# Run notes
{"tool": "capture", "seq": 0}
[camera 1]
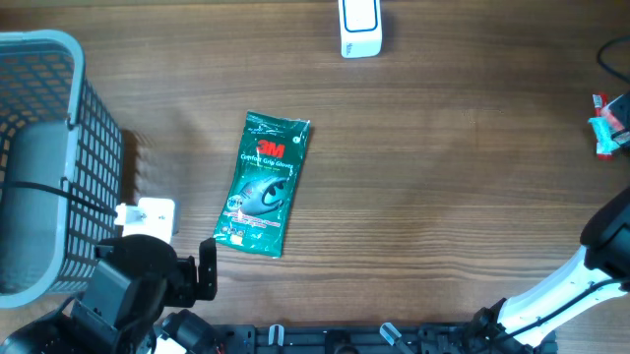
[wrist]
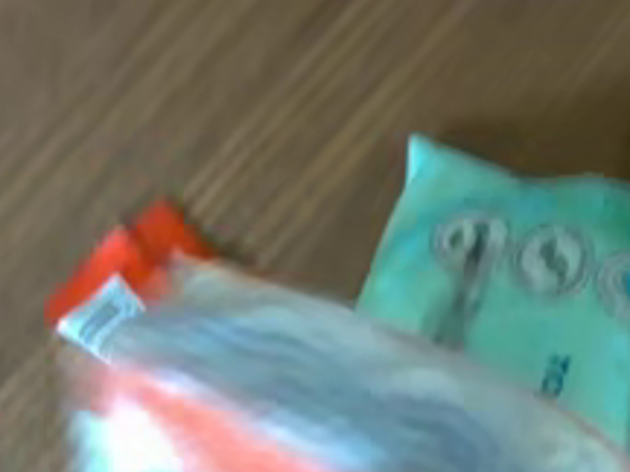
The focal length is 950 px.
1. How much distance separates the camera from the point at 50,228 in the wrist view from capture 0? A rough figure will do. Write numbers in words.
twenty-two centimetres
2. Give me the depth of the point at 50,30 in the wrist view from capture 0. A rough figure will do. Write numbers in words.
twenty-three centimetres
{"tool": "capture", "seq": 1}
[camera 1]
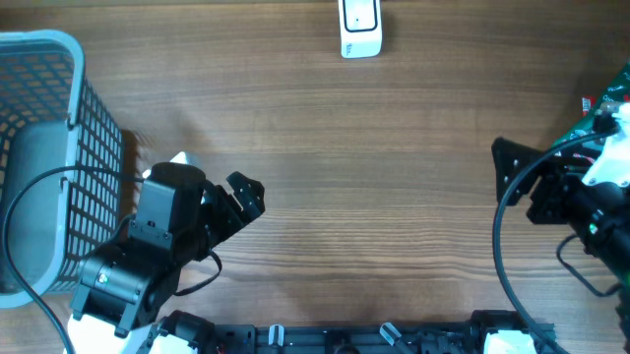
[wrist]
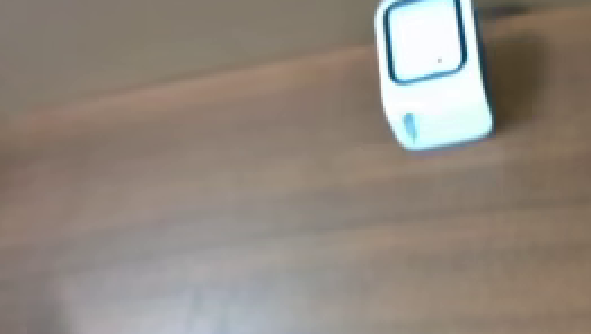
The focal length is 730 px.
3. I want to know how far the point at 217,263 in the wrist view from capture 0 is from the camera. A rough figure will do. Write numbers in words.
twenty-one centimetres
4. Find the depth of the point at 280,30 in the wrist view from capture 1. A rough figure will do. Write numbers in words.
eighty centimetres
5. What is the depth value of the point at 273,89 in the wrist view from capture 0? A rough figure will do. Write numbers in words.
twenty-one centimetres
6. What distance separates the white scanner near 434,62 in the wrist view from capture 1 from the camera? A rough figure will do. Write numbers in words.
sixty-three centimetres
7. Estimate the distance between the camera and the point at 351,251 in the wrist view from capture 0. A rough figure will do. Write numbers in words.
twenty centimetres
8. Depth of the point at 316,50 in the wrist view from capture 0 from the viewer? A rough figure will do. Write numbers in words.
twenty-one centimetres
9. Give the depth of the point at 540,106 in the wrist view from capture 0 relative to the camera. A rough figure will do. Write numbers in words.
twenty centimetres
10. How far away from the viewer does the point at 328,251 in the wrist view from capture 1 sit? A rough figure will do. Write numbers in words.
sixty-five centimetres
